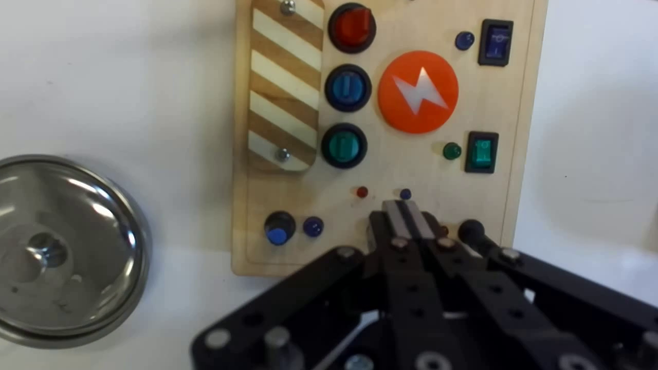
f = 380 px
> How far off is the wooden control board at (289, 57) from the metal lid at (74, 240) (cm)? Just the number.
13.6
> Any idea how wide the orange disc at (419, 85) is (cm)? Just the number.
3.9
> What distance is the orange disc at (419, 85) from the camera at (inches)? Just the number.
7.2
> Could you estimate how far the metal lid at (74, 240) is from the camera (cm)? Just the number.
18.3
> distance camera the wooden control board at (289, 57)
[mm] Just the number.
173
